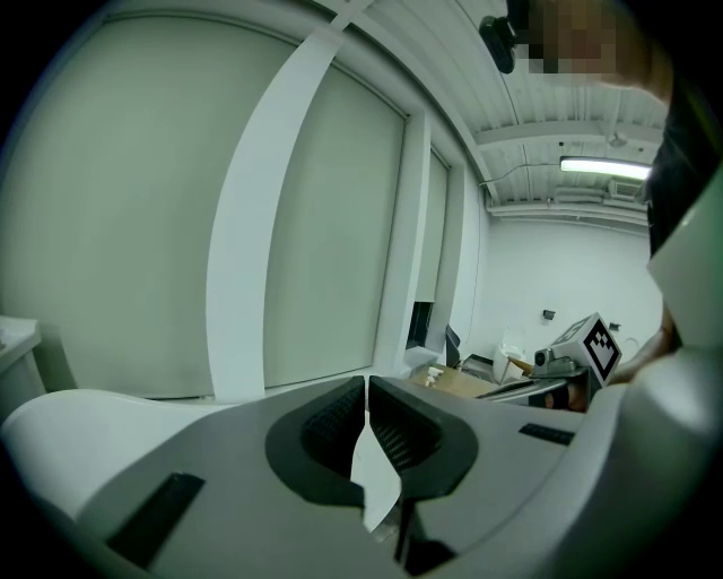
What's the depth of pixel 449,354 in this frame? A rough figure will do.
118 centimetres
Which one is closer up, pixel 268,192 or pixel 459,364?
pixel 268,192
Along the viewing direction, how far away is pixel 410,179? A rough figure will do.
108 centimetres
